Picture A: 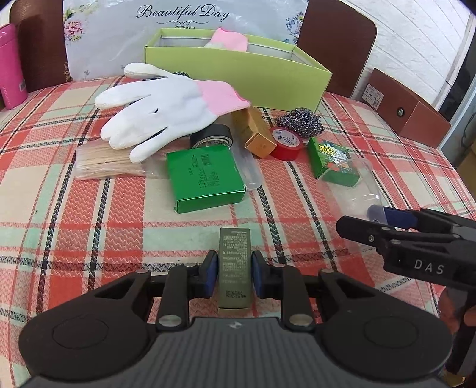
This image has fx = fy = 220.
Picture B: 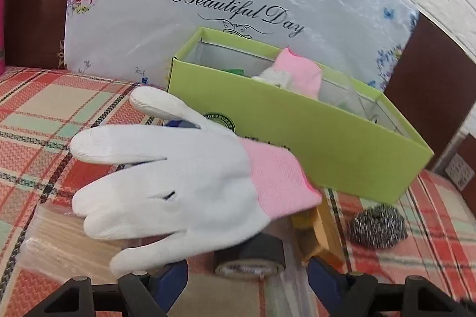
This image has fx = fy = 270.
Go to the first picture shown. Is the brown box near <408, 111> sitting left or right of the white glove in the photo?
right

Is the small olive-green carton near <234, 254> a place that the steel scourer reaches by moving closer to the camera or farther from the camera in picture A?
closer

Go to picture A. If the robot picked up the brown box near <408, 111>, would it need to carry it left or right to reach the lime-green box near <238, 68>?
left

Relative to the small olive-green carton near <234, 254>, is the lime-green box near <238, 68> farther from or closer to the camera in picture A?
farther

